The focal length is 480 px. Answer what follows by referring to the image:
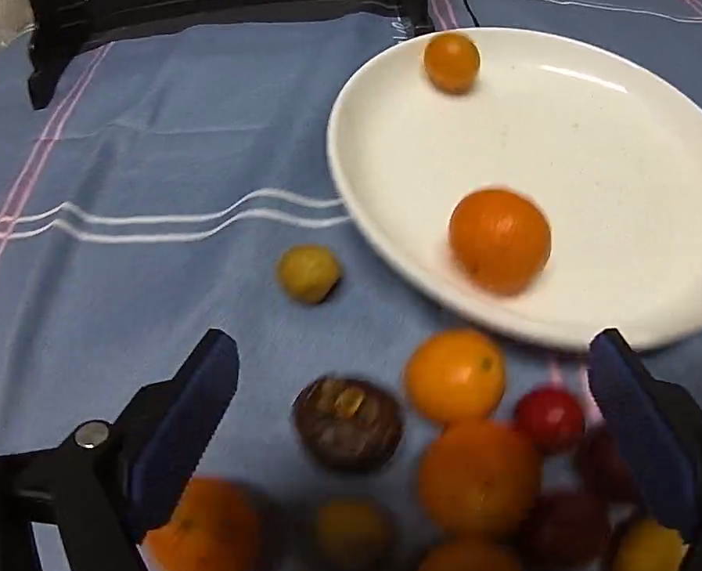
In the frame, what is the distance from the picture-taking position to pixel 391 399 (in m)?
0.179

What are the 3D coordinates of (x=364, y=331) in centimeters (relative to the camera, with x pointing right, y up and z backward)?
(0.6, -2.1, -21.4)

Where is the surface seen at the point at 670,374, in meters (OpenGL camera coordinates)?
(0.145, -0.048, -0.186)

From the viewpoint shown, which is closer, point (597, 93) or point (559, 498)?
point (559, 498)

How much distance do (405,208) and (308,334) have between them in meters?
0.080

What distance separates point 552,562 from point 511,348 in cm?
9.7

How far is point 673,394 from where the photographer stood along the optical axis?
0.077m

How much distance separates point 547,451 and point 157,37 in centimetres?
43.3

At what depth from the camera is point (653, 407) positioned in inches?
3.01

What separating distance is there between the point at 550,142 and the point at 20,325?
1.063ft

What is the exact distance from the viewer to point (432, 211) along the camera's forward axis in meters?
0.243

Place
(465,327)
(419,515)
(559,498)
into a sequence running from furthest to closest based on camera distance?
(465,327) > (419,515) > (559,498)

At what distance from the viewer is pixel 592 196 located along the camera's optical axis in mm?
245

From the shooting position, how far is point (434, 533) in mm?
163

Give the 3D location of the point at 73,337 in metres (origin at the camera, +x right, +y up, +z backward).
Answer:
(-0.139, -0.031, -0.211)

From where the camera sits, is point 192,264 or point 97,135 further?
point 97,135

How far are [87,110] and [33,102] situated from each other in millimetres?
75

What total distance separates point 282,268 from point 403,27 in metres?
0.274

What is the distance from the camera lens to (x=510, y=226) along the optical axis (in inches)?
7.37

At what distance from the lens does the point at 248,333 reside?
0.213 metres

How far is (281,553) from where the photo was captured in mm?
162

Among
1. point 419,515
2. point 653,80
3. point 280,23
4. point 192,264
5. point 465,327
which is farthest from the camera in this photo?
point 280,23

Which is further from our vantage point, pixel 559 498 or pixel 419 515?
pixel 419 515
